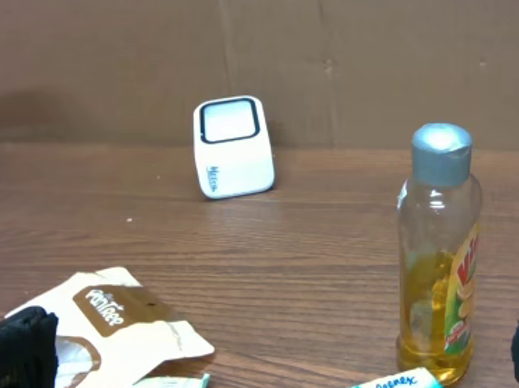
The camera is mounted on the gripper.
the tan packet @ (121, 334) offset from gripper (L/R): 12cm left.
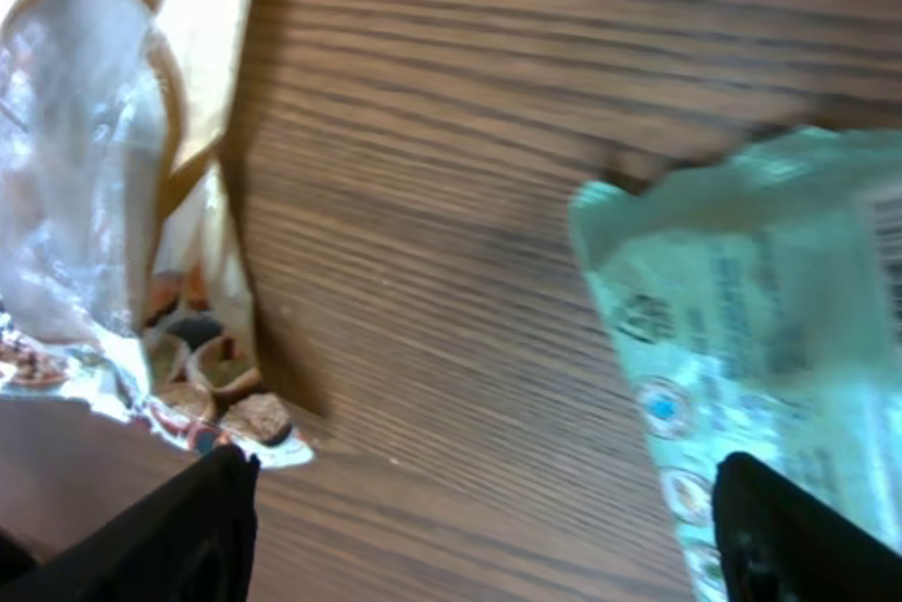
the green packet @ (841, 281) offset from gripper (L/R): 6cm right.
